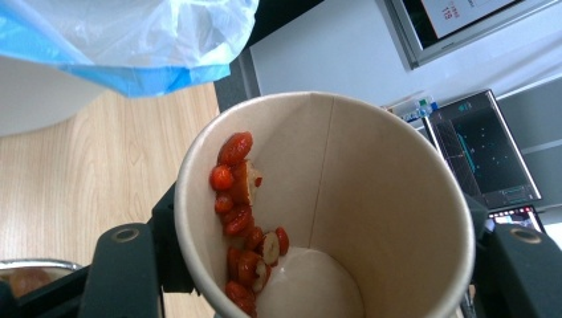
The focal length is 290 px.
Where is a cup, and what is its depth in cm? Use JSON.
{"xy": [325, 212], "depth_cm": 13.5}
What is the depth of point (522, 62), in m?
1.284
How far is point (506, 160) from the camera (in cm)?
147.5
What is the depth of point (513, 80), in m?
1.496
